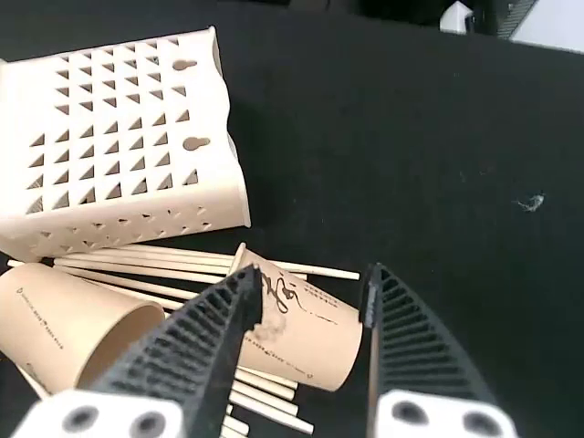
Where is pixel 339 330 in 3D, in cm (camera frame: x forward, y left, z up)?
(23.3, -3.0, -6.6)

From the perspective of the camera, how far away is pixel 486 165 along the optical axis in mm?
334

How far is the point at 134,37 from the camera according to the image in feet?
1.210

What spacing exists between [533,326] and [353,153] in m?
0.179

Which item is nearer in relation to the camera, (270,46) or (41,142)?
(41,142)

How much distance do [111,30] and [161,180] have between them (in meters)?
0.203

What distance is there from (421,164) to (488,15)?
28.67 inches

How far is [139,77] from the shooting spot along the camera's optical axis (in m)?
0.283

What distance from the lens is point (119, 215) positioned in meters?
0.252

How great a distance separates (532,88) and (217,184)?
292 millimetres

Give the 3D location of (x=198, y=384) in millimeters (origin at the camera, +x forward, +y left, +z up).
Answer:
(86, 18, -35)

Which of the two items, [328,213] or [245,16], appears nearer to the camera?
[328,213]

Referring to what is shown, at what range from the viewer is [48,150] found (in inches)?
10.17

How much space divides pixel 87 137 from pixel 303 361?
19.1 cm

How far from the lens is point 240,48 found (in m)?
0.368

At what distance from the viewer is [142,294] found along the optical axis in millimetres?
282

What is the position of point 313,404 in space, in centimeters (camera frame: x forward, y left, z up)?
(26.9, -1.7, -12.4)

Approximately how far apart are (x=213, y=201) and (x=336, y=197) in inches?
4.17

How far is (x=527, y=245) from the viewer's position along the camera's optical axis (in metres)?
0.312

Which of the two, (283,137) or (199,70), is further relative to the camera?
(283,137)

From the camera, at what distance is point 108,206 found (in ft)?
0.805

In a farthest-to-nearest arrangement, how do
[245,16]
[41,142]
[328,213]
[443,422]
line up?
[245,16]
[328,213]
[41,142]
[443,422]

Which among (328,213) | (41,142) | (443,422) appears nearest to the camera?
(443,422)
